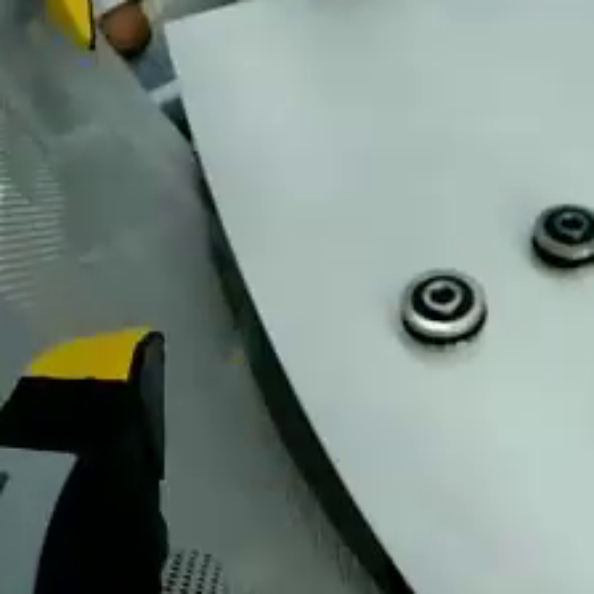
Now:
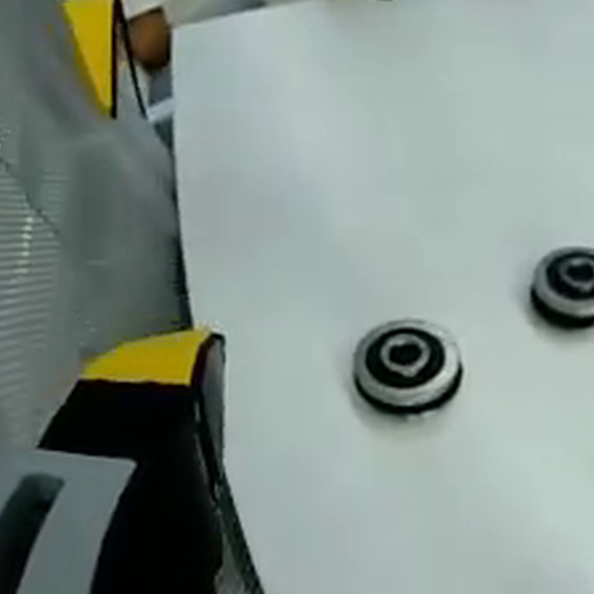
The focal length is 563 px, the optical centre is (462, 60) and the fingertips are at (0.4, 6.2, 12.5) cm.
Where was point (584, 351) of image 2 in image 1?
[580, 289]
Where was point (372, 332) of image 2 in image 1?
[415, 279]
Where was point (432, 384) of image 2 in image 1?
[465, 320]
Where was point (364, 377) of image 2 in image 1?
[410, 316]
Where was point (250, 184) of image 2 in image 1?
[270, 159]
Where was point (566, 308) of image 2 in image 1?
[562, 253]
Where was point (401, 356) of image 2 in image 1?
[440, 297]
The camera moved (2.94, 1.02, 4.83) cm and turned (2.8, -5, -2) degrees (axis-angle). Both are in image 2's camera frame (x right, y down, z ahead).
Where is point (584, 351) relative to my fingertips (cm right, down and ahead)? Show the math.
Match in image 1: (580, 289)
Lens distortion: too large to triangulate
Depth by eye ~ 21.3 cm
Right of the camera ~ 5.2 cm
Down from the camera ~ 12.4 cm
Offset = (right, down, depth) - fingertips = (5.2, 12.4, 21.3) - (0.4, 6.2, 12.5) = (4.8, 6.2, 8.8) cm
Is that point where the fingertips would close? no
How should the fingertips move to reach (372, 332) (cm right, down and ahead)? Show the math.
Match in image 1: (415, 279)
Lens distortion: large, but it has little effect on this depth
With the camera's turn undone = (415, 279) rotated by (-2.8, 5, 2) degrees = (456, 309)
Disparity in x = 456 - 372 = 84 px
Pixels from centre = 456 - 462 = -6 px
Depth = (focal length * move right - pixels from centre * move ahead) / disparity = (563 * 2.94 - (-6) * 4.83) / 84 = (1655.22 - (-28.98)) / 84 = 1684.2 / 84 = 20.1 cm
Right of the camera ~ -3.5 cm
Down from the camera ~ 10.7 cm
Offset = (right, down, depth) - fingertips = (-3.5, 10.7, 20.1) - (0.4, 6.2, 12.5) = (-3.9, 4.5, 7.6) cm
Is that point where the fingertips would close? no
